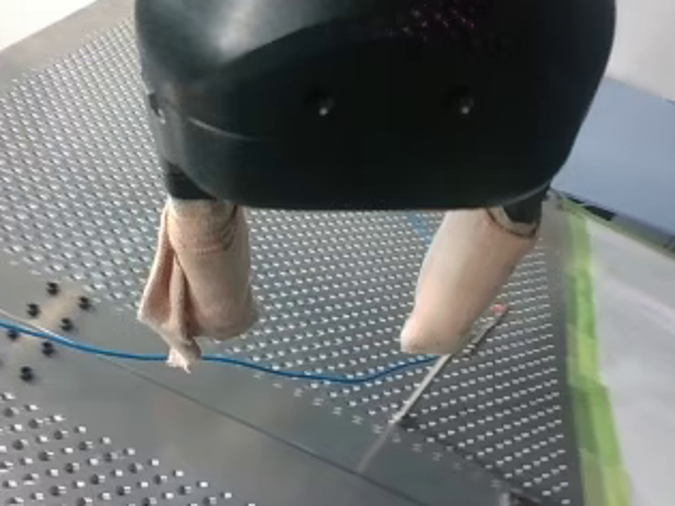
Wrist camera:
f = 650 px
Which has the larger distance to the camera, the thin post at (418, 391) or the spot at (118, 479)?
thin post at (418, 391)

how far between the spot at (118, 479) and the spot at (253, 389)
In cm, please. Leave out the unit.
14.6

From where this photo was taken, how far away is the spot at (553, 213), in cm? Leave out the unit.
109.0

Depth to the spot at (513, 464), please. In cm, please. Leave out the unit.
62.9

How much distance separates the camera from the spot at (22, 273), in cm? Leave out the unit.
56.7

How far from the camera would you say the spot at (253, 389) is, in cm? Leave out the unit.
57.4

